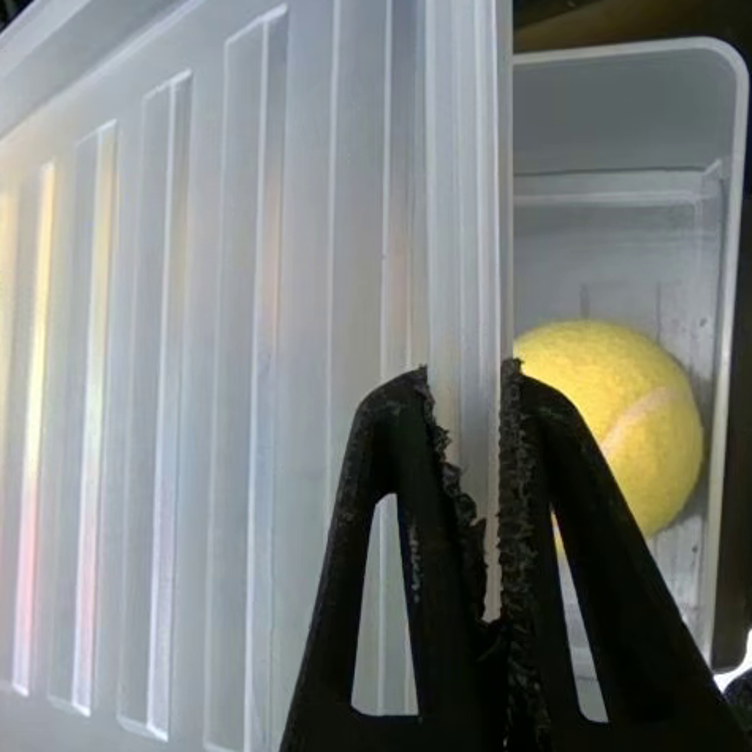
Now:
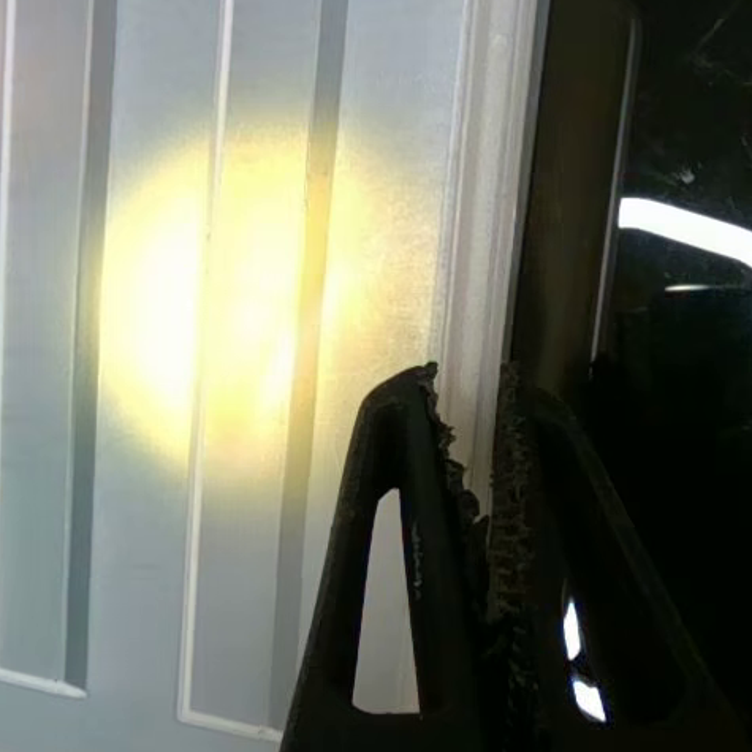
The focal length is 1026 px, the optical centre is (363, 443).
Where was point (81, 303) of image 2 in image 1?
hidden
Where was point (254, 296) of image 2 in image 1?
hidden
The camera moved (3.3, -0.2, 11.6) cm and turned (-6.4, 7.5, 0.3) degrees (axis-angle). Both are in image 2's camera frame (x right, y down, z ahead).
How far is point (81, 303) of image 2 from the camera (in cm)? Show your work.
Same point in image 1: hidden, so can't triangulate
Estimated depth ~ 15.7 cm
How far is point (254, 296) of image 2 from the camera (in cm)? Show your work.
Same point in image 1: hidden, so can't triangulate
Estimated depth ~ 15.1 cm
